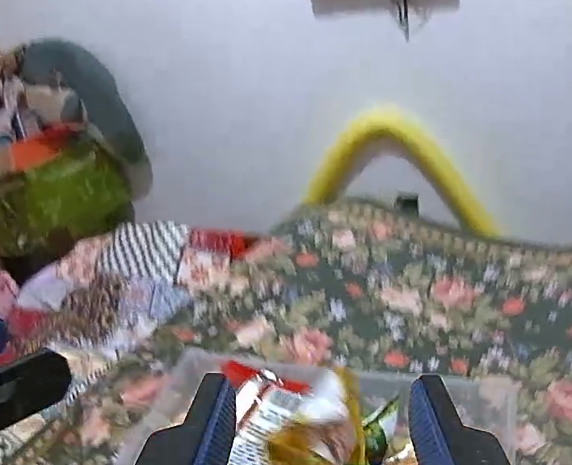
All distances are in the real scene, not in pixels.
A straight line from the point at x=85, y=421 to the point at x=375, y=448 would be 35 cm long.
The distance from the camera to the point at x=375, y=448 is 29 cm.
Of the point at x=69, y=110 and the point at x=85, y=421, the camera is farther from the point at x=69, y=110.
